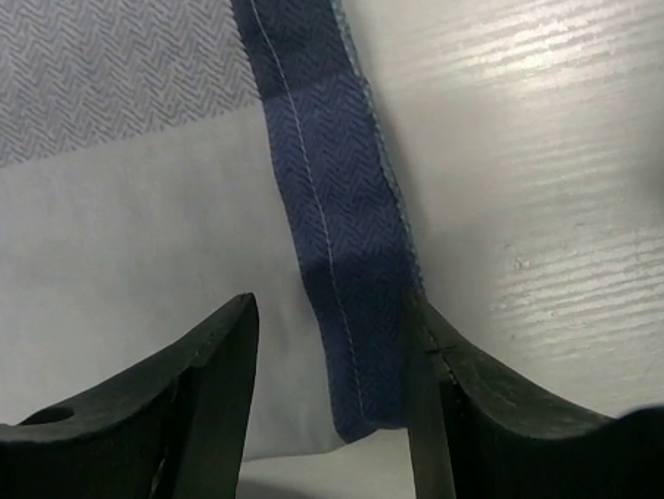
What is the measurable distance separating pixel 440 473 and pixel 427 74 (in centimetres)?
10.9

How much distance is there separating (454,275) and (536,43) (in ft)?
0.215

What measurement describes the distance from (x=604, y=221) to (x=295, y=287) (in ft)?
0.288

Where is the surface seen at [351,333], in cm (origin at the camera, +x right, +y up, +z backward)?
(0.6, -2.4, -17.0)

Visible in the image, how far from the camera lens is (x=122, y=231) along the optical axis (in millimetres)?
177

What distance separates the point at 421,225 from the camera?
162mm

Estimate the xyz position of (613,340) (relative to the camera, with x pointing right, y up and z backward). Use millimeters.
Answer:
(78, -25, -160)

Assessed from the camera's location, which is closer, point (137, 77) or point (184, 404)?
point (184, 404)

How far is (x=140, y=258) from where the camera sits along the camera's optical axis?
17.8cm

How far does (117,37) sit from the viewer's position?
164 millimetres

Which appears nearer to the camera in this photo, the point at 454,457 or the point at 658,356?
the point at 454,457

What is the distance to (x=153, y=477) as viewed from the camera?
0.236 ft

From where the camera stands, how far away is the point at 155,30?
0.161 meters

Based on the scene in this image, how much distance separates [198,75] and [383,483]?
0.439 ft

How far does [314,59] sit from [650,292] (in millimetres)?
111

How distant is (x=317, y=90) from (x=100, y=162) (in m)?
0.069

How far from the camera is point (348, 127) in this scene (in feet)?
0.516

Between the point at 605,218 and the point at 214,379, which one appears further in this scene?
the point at 605,218

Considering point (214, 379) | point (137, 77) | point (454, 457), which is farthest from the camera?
point (137, 77)

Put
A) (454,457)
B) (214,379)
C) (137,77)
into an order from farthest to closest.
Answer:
(137,77) → (214,379) → (454,457)

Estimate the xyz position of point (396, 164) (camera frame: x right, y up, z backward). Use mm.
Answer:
(18, 23, -159)

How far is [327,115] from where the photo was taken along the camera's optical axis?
0.158 meters

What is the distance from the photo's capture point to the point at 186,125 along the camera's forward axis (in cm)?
16.7
